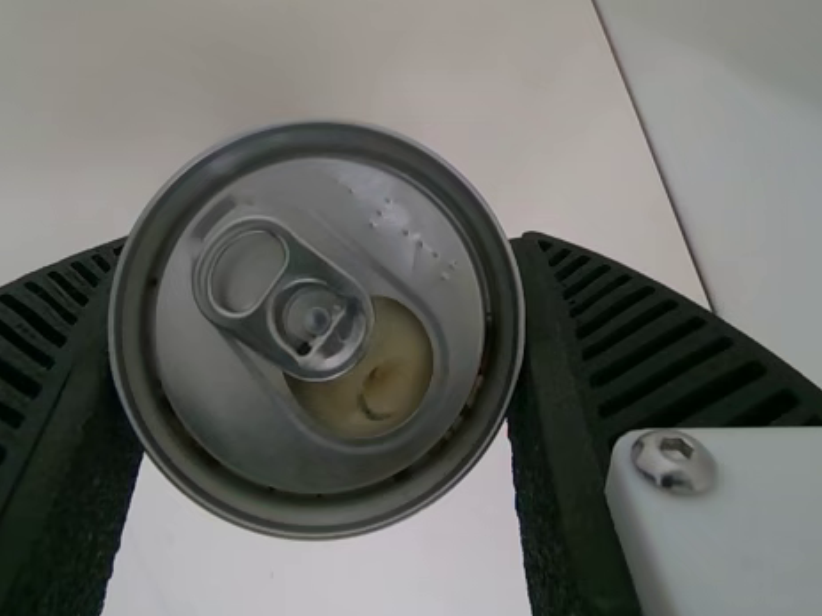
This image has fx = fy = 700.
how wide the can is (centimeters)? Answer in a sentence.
The width across the can works out to 5.4 centimetres.
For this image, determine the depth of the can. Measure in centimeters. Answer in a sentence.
The range from the camera to the can is 9.1 centimetres.
